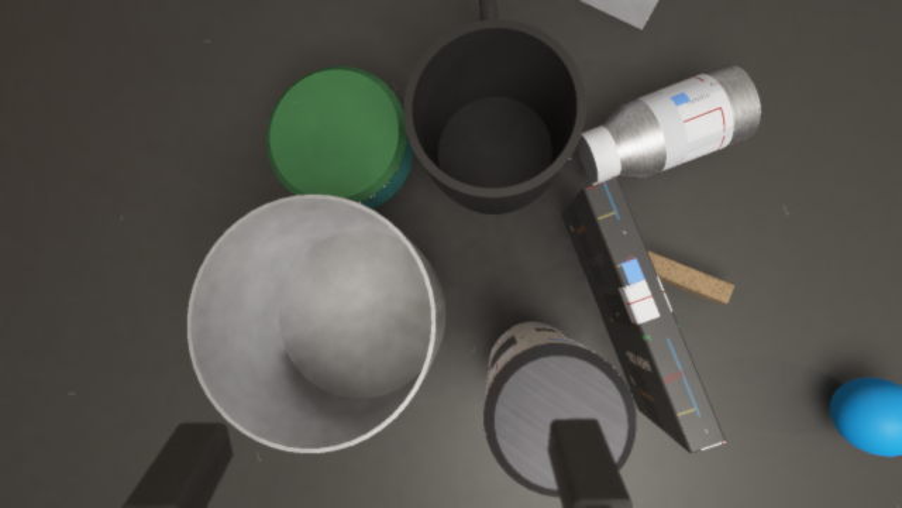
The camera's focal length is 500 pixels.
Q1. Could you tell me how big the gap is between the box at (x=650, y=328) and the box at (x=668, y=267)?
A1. approximately 9mm

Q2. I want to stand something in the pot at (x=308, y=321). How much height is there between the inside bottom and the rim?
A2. approximately 84mm

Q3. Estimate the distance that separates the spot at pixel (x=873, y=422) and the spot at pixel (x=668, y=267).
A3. approximately 122mm

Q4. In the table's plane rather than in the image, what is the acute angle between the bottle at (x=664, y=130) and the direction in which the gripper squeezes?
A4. approximately 20°

